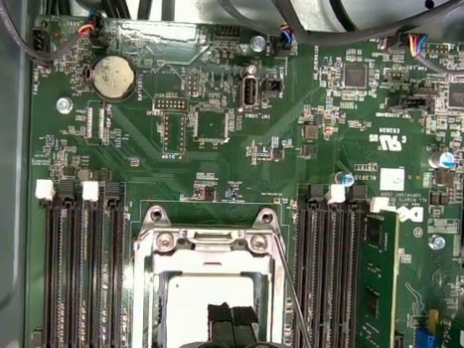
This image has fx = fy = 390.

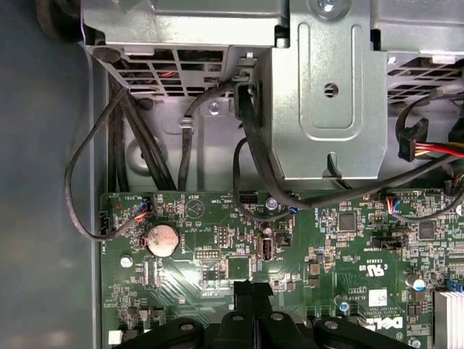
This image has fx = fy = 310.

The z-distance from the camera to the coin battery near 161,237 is 0.193 metres.
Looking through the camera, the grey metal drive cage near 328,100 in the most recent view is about 0.123 metres away.
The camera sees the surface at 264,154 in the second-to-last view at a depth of 0.201 metres.
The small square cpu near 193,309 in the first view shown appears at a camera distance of 0.190 metres.
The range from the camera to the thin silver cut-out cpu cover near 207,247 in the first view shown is 0.192 metres.
